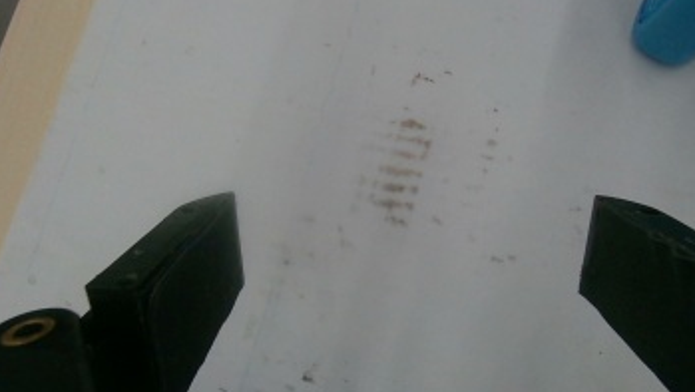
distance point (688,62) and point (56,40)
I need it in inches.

18.0

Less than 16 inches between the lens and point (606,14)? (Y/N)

Y

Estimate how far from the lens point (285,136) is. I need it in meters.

0.304

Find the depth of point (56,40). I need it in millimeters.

349

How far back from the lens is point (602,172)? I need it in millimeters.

268

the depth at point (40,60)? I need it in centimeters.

34.9

